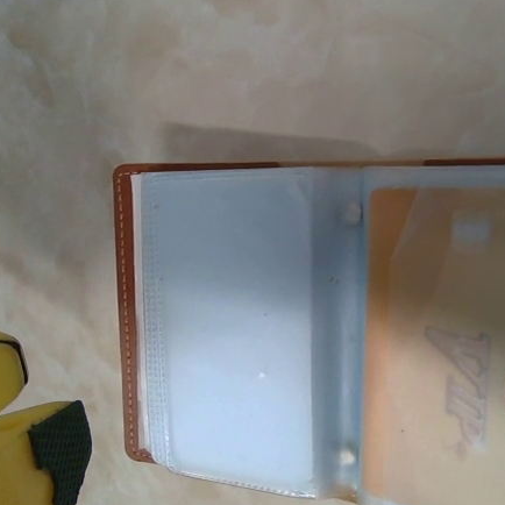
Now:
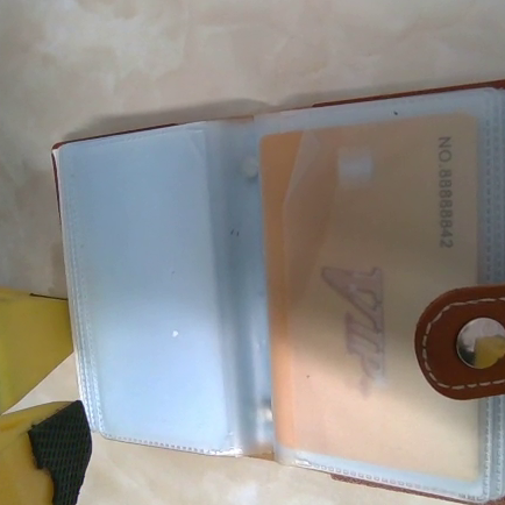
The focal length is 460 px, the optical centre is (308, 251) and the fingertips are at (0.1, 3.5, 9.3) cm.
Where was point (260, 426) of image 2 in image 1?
[341, 468]
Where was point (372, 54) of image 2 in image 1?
out of view
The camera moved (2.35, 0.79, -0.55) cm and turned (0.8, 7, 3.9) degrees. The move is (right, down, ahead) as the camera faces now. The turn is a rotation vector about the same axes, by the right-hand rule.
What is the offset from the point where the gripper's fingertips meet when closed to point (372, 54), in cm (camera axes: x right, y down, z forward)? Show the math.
Same point in image 1: out of view, so can't triangulate
Depth by eye ≈ 11.7 cm
Right of the camera = (x - centre x) × depth / focal length = (372 - 308) × 11.7 / 460 = 1.6 cm
Down from the camera = (y - centre y) × depth / focal length = (54 - 251) × 11.7 / 460 = -5.0 cm
Offset = (right, down, depth) - fingertips = (1.6, -5.0, 11.7) - (0.1, 3.5, 9.3) = (1.5, -8.5, 2.4) cm
Would the fingertips close on that exact spot? no
